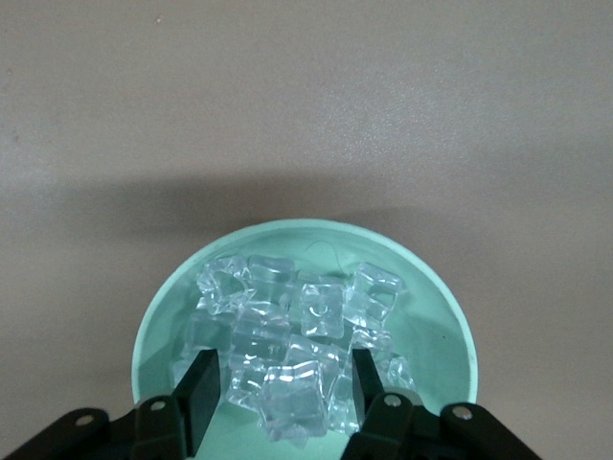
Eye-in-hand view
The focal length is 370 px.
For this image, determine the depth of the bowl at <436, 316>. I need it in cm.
Around 15.7cm.

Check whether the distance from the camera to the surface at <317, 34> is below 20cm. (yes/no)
Yes.

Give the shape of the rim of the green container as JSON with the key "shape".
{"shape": "round"}

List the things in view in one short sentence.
A pale green bowl, clear ice-like cubes, black gripper fingers and a plain greyish-brown surface are in view.

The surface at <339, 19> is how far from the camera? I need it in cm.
Around 17.1cm.

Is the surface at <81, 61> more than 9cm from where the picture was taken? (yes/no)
Yes.

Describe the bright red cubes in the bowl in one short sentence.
The cubes in the bowl are clear and colourless, not bright red.

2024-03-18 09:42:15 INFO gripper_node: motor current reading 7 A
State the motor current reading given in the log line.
7 A

